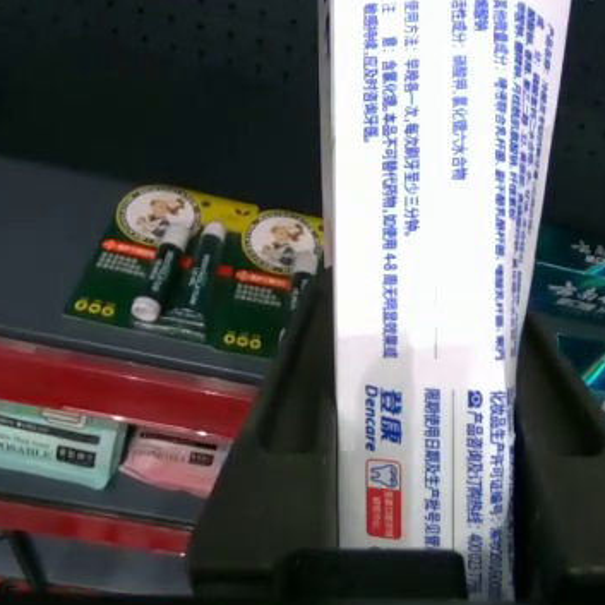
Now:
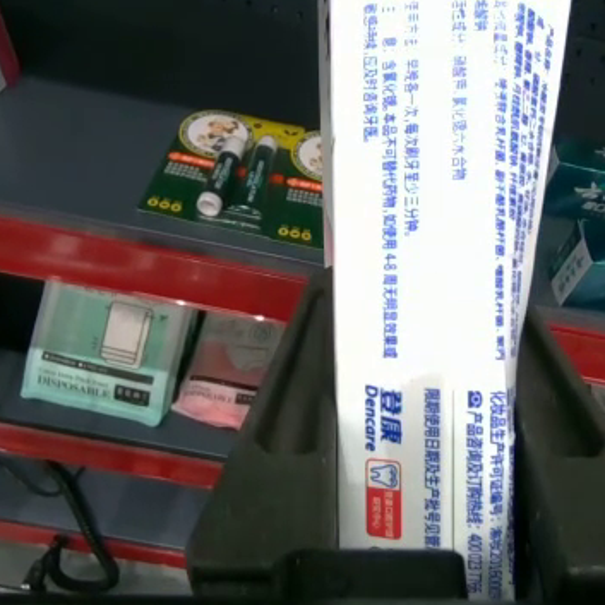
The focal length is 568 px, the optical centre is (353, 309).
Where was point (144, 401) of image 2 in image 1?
[89, 463]
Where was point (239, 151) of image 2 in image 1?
[182, 241]
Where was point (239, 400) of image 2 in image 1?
[192, 459]
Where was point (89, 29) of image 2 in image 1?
[20, 83]
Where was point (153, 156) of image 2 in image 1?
[84, 247]
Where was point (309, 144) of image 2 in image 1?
[262, 227]
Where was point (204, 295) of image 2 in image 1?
[141, 410]
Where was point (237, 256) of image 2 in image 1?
[175, 374]
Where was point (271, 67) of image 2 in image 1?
[225, 129]
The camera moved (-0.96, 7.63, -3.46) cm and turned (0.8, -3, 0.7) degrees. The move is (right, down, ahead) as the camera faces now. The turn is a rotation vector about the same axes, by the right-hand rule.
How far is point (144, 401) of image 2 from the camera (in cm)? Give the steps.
Same point in image 1: (89, 463)
Lens distortion: small
Without the rotation = (89, 463) rotated by (-0.8, 3, -0.7) degrees = (125, 471)
Disparity in y = 471 − 401 = 70 px
Pixels from centre = 471 − 309 = 162 px
Depth = (focal length × move down − pixels from centre × move ahead) ÷ disparity = (568 × 7.63 − 162 × (-3.46)) ÷ 70 = (4333.84 − (-560.52)) ÷ 70 = 4894.36 ÷ 70 = 69.9 cm
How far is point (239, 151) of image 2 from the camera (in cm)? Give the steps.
Same point in image 1: (182, 241)
Lens distortion: small
Without the rotation = (182, 241) rotated by (-0.8, 3, -0.7) degrees = (213, 252)
Disparity in y = 252 − 151 = 101 px
Pixels from centre = 252 − 309 = -57 px
Depth = (focal length × move down − pixels from centre × move ahead) ÷ disparity = (568 × 7.63 − (-57) × (-3.46)) ÷ 101 = (4333.84 − 197.22) ÷ 101 = 4136.62 ÷ 101 = 41.0 cm
